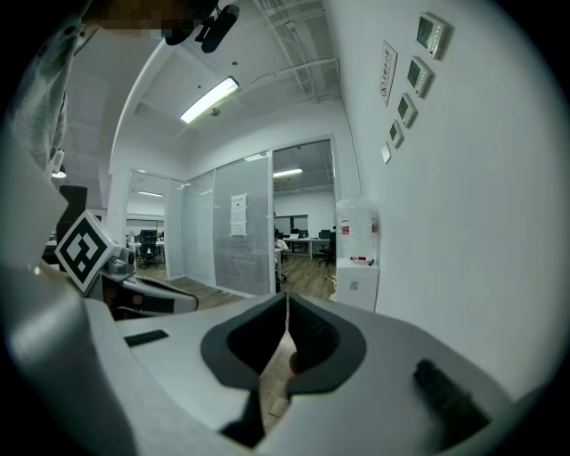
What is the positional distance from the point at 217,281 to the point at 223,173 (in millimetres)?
2095

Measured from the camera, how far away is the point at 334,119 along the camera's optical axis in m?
1.557

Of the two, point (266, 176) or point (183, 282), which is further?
point (183, 282)

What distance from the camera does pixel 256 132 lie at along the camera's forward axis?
6.670ft

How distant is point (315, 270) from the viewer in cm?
359.0

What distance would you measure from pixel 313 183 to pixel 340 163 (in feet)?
10.013

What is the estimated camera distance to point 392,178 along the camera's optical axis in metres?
0.522

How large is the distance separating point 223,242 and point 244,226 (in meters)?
0.555

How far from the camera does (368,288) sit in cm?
78.9

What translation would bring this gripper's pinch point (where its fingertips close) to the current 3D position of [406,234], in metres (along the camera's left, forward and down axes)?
(-0.469, 0.327, -0.034)

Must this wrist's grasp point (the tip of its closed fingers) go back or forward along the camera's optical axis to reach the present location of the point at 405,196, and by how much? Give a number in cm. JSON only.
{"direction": "forward", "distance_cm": 31.4}

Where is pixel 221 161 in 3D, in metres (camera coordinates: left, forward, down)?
(1.345, 2.324, -1.346)

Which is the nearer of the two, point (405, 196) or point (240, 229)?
point (405, 196)

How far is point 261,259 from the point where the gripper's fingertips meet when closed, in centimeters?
195.3

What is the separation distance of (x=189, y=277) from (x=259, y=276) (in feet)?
7.047

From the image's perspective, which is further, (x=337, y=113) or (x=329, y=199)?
(x=329, y=199)

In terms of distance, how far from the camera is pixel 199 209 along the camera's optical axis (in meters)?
2.549

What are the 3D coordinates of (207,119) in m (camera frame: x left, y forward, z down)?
(1.883, 2.308, -2.544)

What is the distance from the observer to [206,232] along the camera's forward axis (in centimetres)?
244.4

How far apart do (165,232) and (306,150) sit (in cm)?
397.8

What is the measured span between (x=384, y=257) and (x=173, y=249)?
3.871 metres

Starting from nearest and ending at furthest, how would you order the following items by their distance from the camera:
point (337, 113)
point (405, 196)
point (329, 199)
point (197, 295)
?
point (405, 196), point (337, 113), point (197, 295), point (329, 199)

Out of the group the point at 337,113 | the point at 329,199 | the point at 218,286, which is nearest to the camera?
the point at 337,113

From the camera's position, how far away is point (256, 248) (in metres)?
2.004

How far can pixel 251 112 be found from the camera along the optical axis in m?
2.030

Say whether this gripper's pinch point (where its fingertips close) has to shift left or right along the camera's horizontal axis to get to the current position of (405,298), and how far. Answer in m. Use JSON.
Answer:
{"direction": "right", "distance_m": 0.461}

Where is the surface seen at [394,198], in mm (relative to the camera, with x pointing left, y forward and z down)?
(-491, 525, -148)
